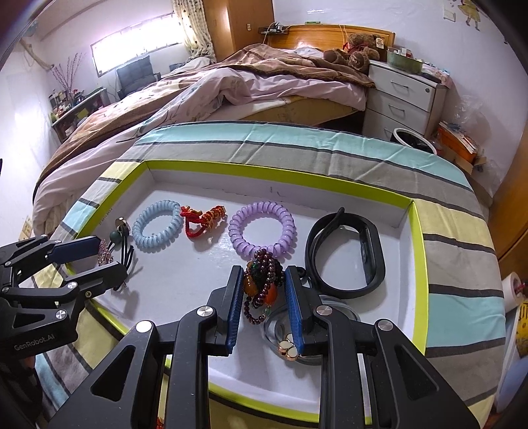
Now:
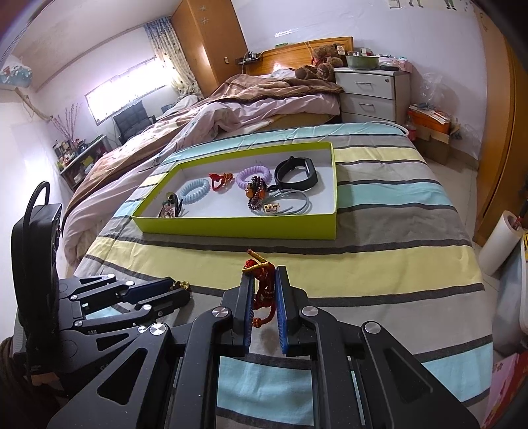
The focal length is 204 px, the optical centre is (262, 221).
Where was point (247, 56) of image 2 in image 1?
[273, 27]
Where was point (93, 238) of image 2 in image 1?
[61, 215]
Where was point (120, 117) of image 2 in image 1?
[124, 71]
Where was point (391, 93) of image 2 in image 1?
[428, 104]
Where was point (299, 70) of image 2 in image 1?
[328, 52]
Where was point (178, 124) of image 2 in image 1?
[180, 86]
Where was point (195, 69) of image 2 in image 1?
[214, 30]
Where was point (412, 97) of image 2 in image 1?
[443, 113]
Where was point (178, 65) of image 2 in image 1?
[196, 24]
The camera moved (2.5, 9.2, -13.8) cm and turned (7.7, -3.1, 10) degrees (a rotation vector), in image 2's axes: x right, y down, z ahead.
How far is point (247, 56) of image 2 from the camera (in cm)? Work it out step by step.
Match in image 1: (273, 27)
Lens distortion: too large to triangulate
Depth: about 179.7 cm
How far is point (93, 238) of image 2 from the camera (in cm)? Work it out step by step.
Match in image 1: (61, 215)
Lens distortion: too large to triangulate
Depth: about 61.3 cm
